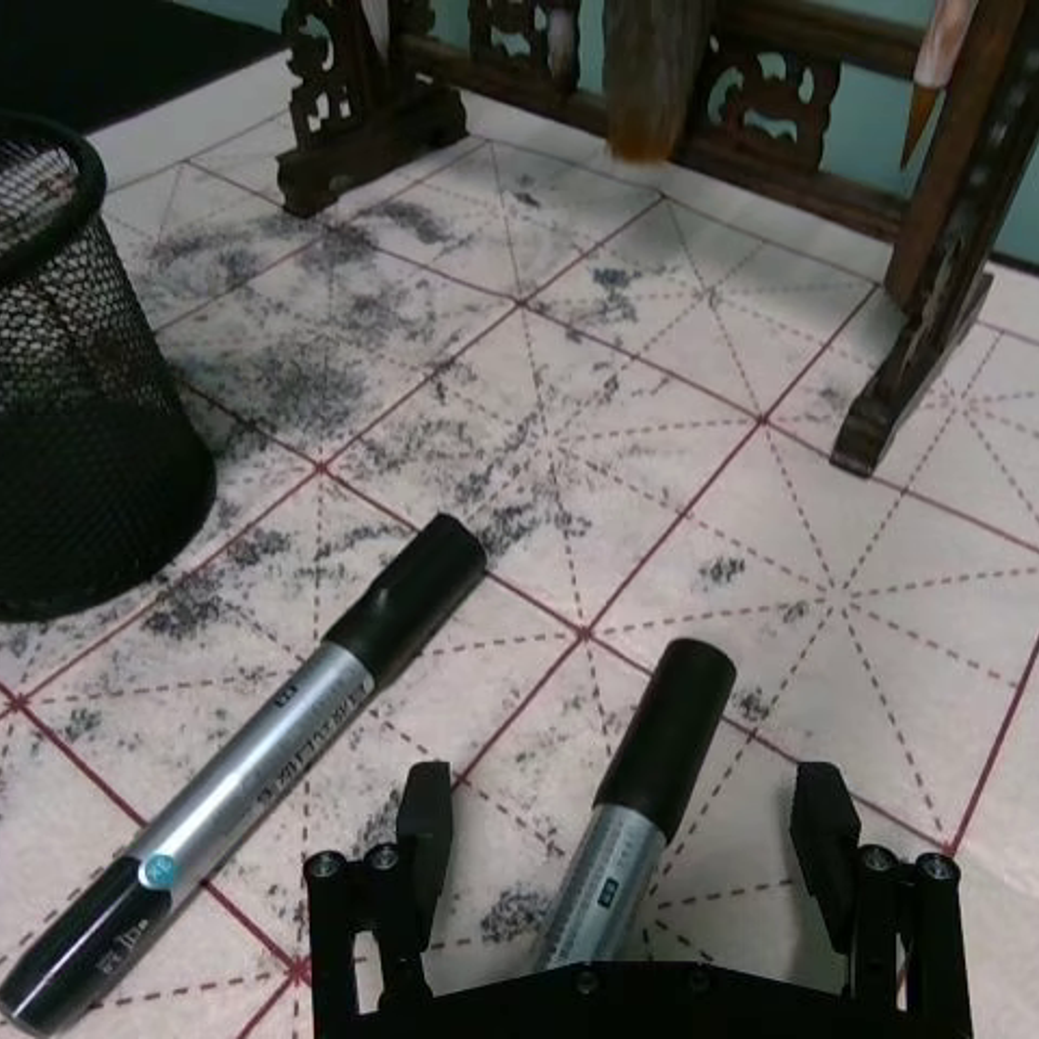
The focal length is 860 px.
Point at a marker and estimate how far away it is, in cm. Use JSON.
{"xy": [100, 936], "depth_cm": 16.4}
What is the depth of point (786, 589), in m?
0.237
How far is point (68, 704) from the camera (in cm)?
21.0
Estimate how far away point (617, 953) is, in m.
0.170
